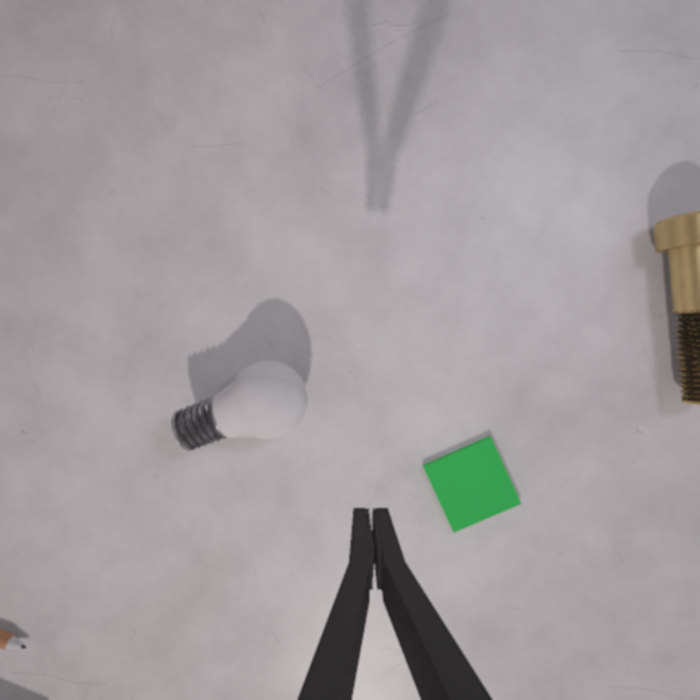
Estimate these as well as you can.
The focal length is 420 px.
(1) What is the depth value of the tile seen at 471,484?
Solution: The depth is 260 millimeters.
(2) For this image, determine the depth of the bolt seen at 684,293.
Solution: It's roughly 233 millimeters from the lens.
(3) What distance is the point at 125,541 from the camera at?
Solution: 274 millimeters.
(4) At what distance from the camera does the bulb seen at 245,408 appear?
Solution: Estimated at 223 millimeters.
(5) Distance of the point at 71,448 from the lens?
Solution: The point at 71,448 sits about 273 millimeters away.
